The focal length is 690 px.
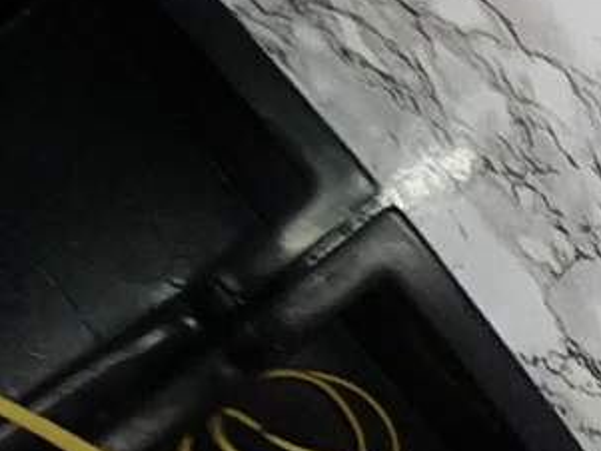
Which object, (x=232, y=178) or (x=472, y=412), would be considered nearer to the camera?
(x=472, y=412)

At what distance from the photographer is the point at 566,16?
0.698ft

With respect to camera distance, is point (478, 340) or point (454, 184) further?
point (454, 184)

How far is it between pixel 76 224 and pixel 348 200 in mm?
97

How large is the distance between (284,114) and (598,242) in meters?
0.133

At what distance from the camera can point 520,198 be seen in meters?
0.203

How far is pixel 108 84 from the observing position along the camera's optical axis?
189 millimetres

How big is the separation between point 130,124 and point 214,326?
0.314ft

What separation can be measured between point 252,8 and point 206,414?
13.2 centimetres

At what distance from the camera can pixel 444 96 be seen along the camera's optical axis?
0.204 meters

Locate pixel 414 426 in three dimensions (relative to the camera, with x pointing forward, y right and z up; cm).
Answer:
(18.8, 3.2, -5.7)

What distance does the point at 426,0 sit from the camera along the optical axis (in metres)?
0.208

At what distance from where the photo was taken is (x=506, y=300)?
19.9 cm

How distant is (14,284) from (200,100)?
7.9cm

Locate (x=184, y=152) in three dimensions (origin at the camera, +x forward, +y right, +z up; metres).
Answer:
(0.189, -0.032, 0.020)

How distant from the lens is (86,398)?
10.8 centimetres

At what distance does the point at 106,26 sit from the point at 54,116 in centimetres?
3.1

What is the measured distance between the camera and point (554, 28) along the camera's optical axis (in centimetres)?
21.2

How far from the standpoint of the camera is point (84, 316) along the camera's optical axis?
0.595ft

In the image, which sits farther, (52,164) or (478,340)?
(52,164)

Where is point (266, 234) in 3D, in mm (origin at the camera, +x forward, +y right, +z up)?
(115, -6, -1)
